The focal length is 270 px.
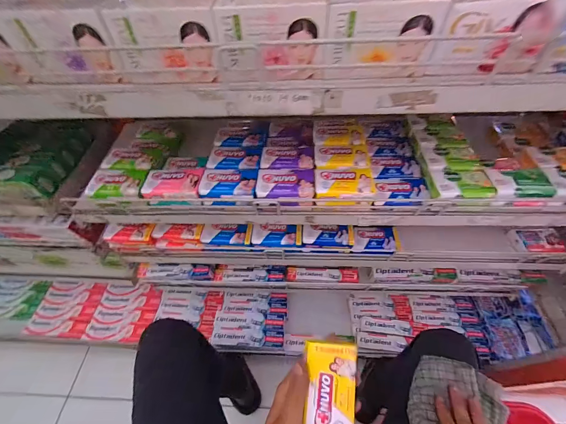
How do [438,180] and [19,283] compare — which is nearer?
[438,180]

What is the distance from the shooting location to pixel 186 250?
53.9cm

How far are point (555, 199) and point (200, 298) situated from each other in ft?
2.842

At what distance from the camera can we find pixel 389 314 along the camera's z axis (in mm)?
830

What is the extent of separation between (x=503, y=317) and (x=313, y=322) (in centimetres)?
58.2

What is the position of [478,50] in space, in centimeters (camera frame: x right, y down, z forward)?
(16.9, -14.0, 23.3)

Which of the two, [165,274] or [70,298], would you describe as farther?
[70,298]

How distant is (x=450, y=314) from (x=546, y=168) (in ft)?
1.921

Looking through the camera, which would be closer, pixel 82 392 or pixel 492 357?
pixel 492 357

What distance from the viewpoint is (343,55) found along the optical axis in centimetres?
23.8

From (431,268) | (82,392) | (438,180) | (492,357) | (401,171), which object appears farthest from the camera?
(82,392)

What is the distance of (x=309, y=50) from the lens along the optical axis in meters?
0.236

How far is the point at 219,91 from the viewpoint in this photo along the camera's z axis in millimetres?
257

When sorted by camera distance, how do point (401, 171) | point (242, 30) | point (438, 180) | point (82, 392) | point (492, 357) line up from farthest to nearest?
point (82, 392), point (492, 357), point (401, 171), point (438, 180), point (242, 30)

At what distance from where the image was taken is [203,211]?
0.408m

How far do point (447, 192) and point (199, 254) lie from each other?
0.451 metres

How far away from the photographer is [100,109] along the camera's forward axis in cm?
27.5

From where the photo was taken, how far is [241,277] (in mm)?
635

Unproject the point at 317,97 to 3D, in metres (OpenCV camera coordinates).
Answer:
(0.033, -0.110, 0.258)

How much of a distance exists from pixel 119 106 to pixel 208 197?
15.1 centimetres

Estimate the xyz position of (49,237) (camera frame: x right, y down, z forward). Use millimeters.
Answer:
(-497, 54, 572)

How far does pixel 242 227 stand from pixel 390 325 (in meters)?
0.558

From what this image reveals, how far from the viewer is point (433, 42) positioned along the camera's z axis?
0.229 metres
